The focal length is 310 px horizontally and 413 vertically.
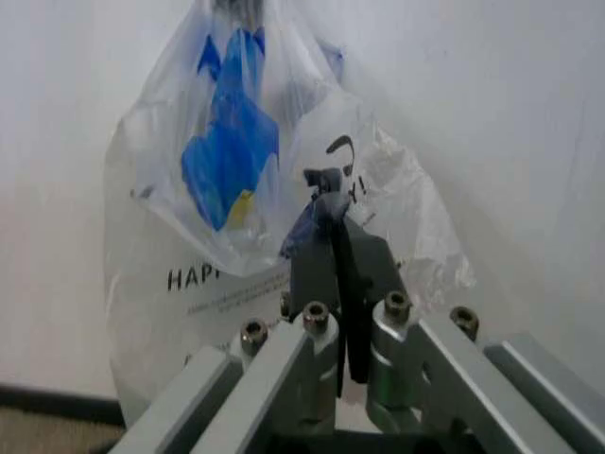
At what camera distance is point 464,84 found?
0.388 meters

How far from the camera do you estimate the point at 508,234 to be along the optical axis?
16.44 inches

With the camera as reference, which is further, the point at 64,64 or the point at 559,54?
the point at 64,64

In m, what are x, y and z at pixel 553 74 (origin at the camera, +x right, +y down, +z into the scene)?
(0.305, -0.140, 0.364)

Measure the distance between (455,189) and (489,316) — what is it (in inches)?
5.90

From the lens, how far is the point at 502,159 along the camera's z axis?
0.398m

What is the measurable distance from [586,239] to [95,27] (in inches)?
29.33

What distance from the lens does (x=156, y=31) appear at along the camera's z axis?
46.5 cm

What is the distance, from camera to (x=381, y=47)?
1.313 ft

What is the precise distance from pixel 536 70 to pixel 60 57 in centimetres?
70.5

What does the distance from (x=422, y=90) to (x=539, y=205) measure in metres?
0.192

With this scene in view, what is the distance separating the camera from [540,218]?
15.89 inches

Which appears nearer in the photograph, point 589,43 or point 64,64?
point 589,43

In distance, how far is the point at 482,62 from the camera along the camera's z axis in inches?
14.90

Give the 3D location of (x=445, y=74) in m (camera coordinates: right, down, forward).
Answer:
(0.188, -0.150, 0.390)

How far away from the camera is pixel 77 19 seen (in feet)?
1.598

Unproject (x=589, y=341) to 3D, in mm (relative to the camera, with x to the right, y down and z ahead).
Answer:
(406, 116, 425)

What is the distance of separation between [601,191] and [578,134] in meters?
0.063

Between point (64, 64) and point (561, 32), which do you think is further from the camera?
point (64, 64)

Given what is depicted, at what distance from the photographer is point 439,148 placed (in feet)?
1.353

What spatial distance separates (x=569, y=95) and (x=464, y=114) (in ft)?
0.376
